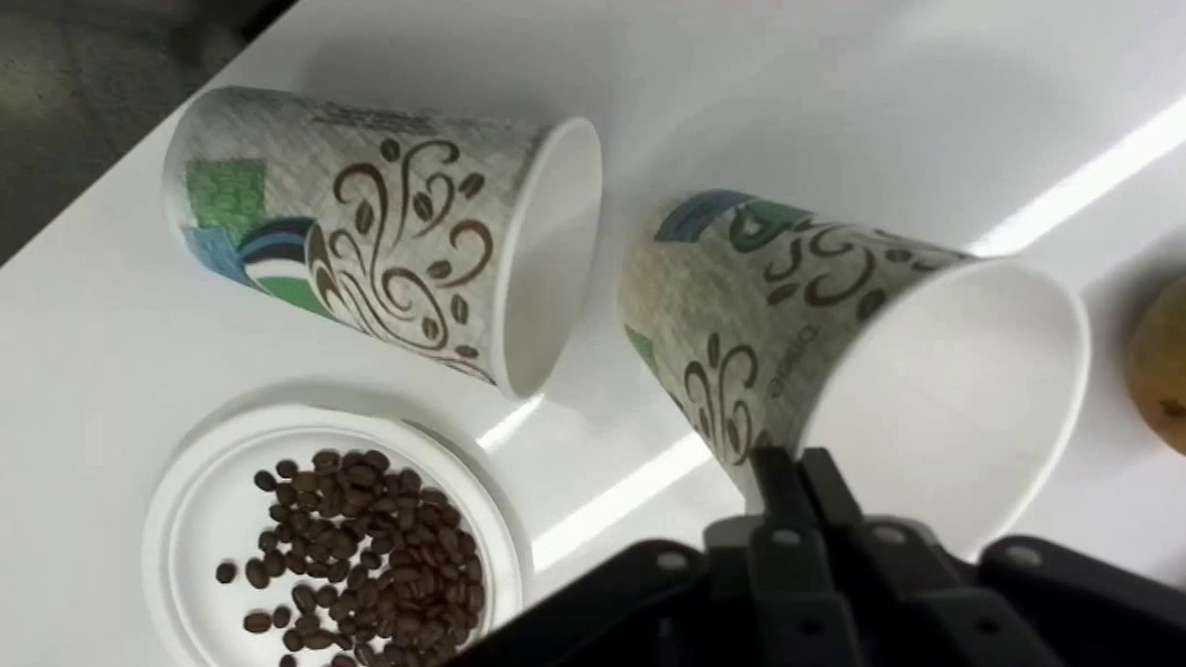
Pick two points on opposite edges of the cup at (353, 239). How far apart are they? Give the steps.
Real size ≈ 12.9 cm
Edges: (172, 223), (590, 261)
Size in pixels = sqrt((590 - 172)^2 + (261 - 223)^2) = 420 px
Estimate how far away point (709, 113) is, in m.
0.281
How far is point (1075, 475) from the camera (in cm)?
30.5
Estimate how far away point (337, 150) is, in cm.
22.3
